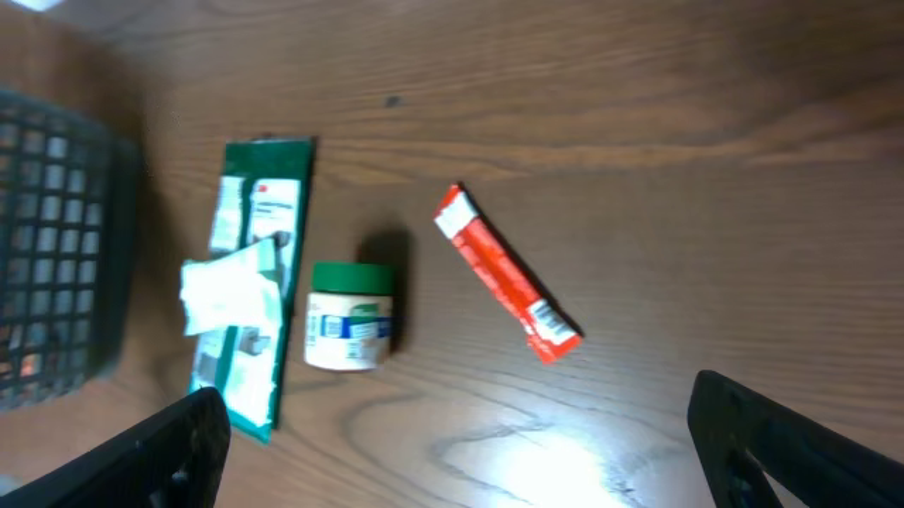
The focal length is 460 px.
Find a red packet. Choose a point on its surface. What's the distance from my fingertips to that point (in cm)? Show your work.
Where the fingertips would meet: at (446, 420), depth ≈ 9.5 cm
Red packet: at (554, 339), depth ≈ 32.3 cm
Ahead = object depth - fingertip depth = 32.3 - 9.5 = 22.8 cm
Right of the fingertips ≈ 7.5 cm
Down from the fingertips ≈ 2.7 cm
Straight-line distance = sqrt(ahead^2 + right^2 + down^2) = sqrt(22.8^2 + 7.5^2 + 2.7^2) = 24.2 cm
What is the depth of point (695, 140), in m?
0.296
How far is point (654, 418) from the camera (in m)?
0.296
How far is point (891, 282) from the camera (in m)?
0.246
